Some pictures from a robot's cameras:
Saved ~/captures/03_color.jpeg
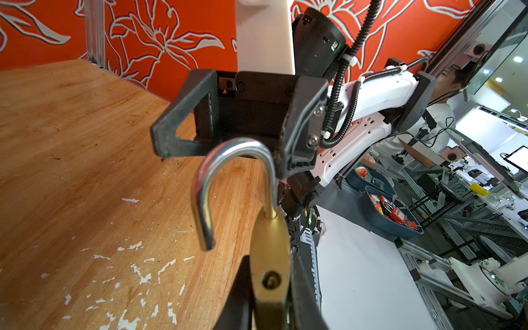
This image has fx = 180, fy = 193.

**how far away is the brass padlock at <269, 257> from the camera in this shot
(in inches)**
Seen from the camera, the brass padlock at <269, 257> lies at a depth of 3 inches.

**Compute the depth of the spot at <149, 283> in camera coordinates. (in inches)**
Along the camera's viewing axis, the spot at <149, 283> is 11 inches out.

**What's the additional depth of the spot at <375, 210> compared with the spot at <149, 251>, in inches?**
Depth-wise, the spot at <375, 210> exceeds the spot at <149, 251> by 14 inches.

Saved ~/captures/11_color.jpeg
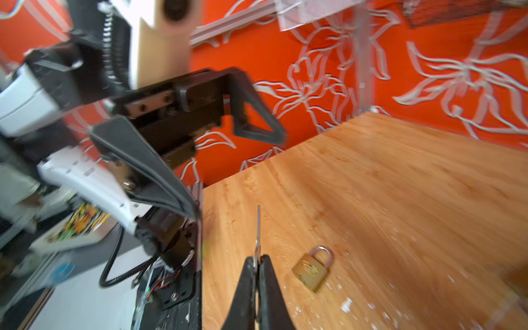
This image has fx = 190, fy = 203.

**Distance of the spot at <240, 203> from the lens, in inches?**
The spot at <240, 203> is at a depth of 21 inches.

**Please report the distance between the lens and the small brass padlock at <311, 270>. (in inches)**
The range from the camera to the small brass padlock at <311, 270> is 12 inches.

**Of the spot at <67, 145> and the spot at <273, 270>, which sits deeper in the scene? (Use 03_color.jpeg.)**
Between the spot at <273, 270> and the spot at <67, 145>, the one that lies farther from the camera is the spot at <67, 145>.

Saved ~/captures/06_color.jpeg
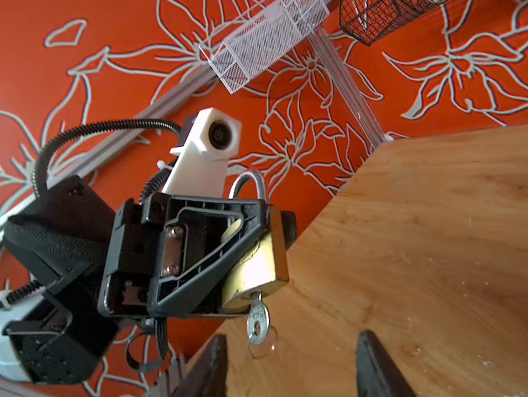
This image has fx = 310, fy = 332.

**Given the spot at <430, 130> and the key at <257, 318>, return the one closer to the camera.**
Comparing how far the spot at <430, 130> and the key at <257, 318> are from the camera, the nearer is the key at <257, 318>.

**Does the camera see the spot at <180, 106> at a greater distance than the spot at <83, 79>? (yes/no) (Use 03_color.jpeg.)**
no

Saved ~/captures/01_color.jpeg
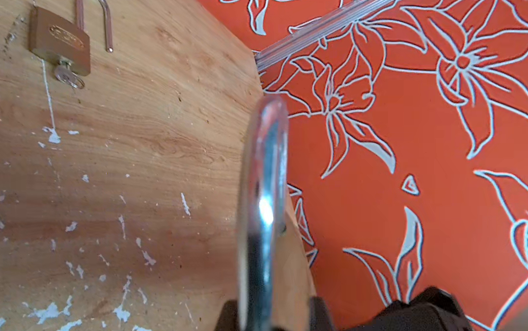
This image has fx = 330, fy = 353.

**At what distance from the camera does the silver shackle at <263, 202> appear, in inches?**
From where the picture was taken, the silver shackle at <263, 202> is about 2 inches away.

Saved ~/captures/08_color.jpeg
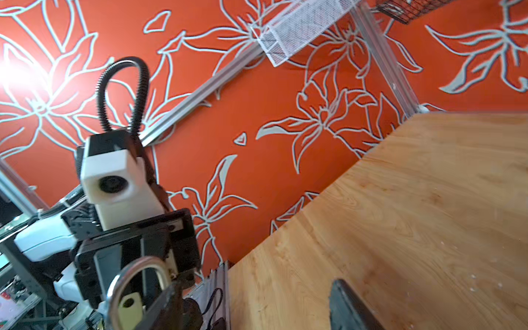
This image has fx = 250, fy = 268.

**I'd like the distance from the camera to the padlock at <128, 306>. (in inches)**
In camera coordinates, the padlock at <128, 306> has a depth of 7 inches.

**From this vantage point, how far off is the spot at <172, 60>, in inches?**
The spot at <172, 60> sits 26 inches from the camera.

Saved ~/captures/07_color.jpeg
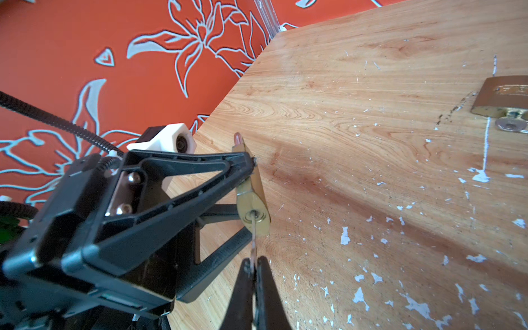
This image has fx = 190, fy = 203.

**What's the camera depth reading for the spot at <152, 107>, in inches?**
The camera sees the spot at <152, 107> at a depth of 20 inches.

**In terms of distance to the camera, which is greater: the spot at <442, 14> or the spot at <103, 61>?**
Out of the spot at <442, 14> and the spot at <103, 61>, the one further from the camera is the spot at <103, 61>.

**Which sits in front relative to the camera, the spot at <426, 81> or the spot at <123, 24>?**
Weighing the spot at <426, 81> against the spot at <123, 24> for camera distance, the nearer is the spot at <426, 81>.

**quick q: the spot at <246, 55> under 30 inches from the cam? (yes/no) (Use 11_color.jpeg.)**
yes

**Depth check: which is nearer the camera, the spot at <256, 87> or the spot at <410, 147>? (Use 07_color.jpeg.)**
Between the spot at <256, 87> and the spot at <410, 147>, the one closer to the camera is the spot at <410, 147>.

